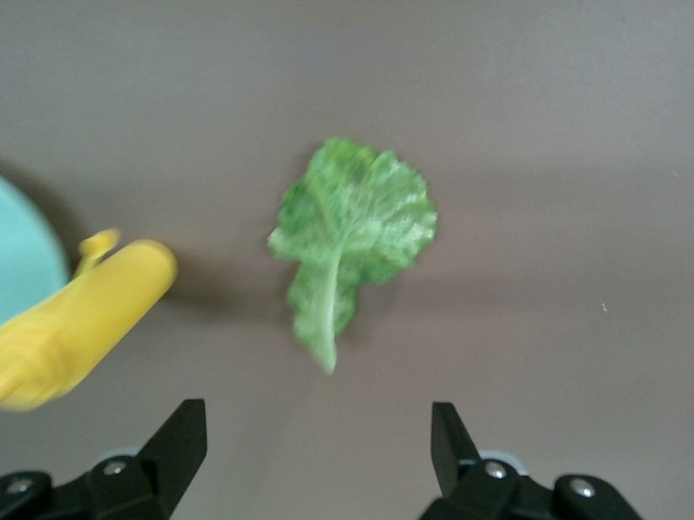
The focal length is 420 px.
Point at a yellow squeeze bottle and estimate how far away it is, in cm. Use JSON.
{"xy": [54, 343], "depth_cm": 20.6}
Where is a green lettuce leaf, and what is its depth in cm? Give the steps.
Location: (358, 219)
Edge pixels: (290, 305), (400, 162)
Span in the image = √((400 - 290)² + (305 - 162)²) = 180 px
Real span ≈ 13.9 cm
Distance from the camera = focal length · real span / span in the image = 420 · 13.9 / 180 = 32.4 cm
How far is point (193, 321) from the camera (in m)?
0.361
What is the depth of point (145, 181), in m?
0.320
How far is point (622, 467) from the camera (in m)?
0.420
